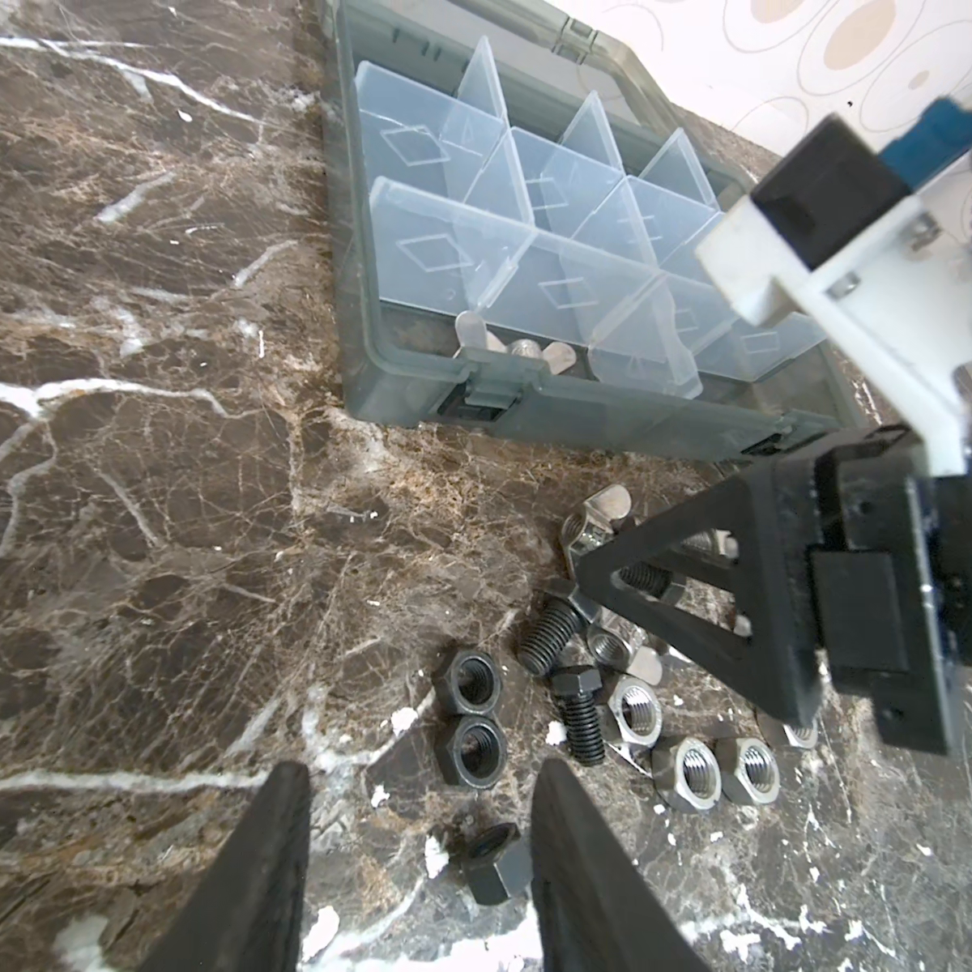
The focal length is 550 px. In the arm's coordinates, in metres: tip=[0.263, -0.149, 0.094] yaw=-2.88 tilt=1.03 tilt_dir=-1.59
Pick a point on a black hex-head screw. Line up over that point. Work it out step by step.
Black hex-head screw: pixel (573, 683)
Where the gripper would land: (298, 796)
Offset right in the image ≈ 0.094 m
Offset up in the image ≈ 0.035 m
Image right, in the arm's axes = (cos(yaw), sin(yaw)) = (cos(-2.88), sin(-2.88)) = (-0.966, -0.259)
Image up, in the arm's axes = (-sin(yaw), cos(yaw)) = (0.259, -0.966)
Move = offset right × image right + offset up × image up = 0.094 × (-0.966, -0.259) + 0.035 × (0.259, -0.966) = (-0.082, -0.058) m
Goal = tip + move = (0.263, -0.149) + (-0.082, -0.058) = (0.181, -0.207) m
Distance to move = √((-0.082)² + (-0.058)²) = 0.100 m
Lined up before the move (within 0.02 m)? 0.100 ≥ 0.02, so no
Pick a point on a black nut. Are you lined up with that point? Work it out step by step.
Black nut: pixel (497, 865)
Where the gripper would land: (298, 796)
Offset right in the image ≈ 0.056 m
Offset up in the image ≈ -0.017 m
Image right, in the arm's axes = (cos(yaw), sin(yaw)) = (cos(-2.88), sin(-2.88)) = (-0.966, -0.259)
Image up, in the arm's axes = (-sin(yaw), cos(yaw)) = (0.259, -0.966)
Move = offset right × image right + offset up × image up = 0.056 × (-0.966, -0.259) + (-0.017) × (0.259, -0.966) = (-0.058, 0.002) m
Goal = tip + move = (0.263, -0.149) + (-0.058, 0.002) = (0.205, -0.147) m
Distance to move = √((-0.058)² + 0.002²) = 0.058 m
Lined up (within 0.02 m)? 0.058 ≥ 0.02, so no
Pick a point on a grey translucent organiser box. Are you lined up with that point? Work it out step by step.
Grey translucent organiser box: pixel (524, 204)
Where the gripper would land: (298, 796)
Offset right in the image ≈ 0.060 m
Offset up in the image ≈ 0.212 m
Image right, in the arm's axes = (cos(yaw), sin(yaw)) = (cos(-2.88), sin(-2.88)) = (-0.966, -0.259)
Image up, in the arm's axes = (-sin(yaw), cos(yaw)) = (0.259, -0.966)
Move = offset right × image right + offset up × image up = 0.060 × (-0.966, -0.259) + 0.212 × (0.259, -0.966) = (-0.003, -0.220) m
Goal = tip + move = (0.263, -0.149) + (-0.003, -0.220) = (0.260, -0.369) m
Distance to move = √((-0.003)² + (-0.220)²) = 0.220 m
Lined up (within 0.02 m)? 0.220 ≥ 0.02, so no
